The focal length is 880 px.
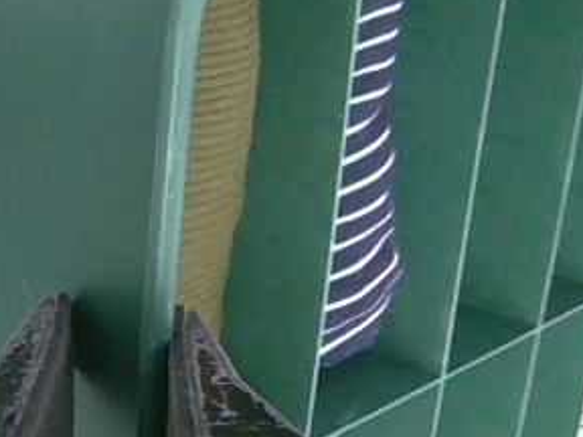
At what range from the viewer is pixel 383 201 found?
24.3cm

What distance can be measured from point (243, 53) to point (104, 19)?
0.069 meters

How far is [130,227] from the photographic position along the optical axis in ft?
0.406

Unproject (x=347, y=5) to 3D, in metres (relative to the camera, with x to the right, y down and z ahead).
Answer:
(0.011, -0.044, 0.182)

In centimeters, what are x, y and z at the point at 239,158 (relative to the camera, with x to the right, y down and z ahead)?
(-1.3, -1.4, 20.1)

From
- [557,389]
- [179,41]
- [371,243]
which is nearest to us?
[179,41]

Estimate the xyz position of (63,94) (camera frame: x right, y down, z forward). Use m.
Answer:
(-0.036, -0.020, 0.135)

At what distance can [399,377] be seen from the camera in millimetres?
245

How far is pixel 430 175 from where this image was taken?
240 millimetres

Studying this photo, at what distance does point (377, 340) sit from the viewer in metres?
0.254

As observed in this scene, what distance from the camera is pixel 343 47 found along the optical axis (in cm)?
18.5

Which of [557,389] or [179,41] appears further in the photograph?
[557,389]

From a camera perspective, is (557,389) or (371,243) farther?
(557,389)

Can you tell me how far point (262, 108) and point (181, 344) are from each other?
0.094 m

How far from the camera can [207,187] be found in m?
0.197

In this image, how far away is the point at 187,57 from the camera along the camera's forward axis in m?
0.116

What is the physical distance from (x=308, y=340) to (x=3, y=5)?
102 mm

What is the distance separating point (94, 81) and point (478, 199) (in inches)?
7.01

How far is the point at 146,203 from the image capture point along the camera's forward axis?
0.121m

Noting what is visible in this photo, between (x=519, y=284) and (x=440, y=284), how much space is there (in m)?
0.050

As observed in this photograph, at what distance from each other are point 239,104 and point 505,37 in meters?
0.110

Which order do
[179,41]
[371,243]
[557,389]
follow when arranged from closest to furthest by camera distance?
[179,41] < [371,243] < [557,389]
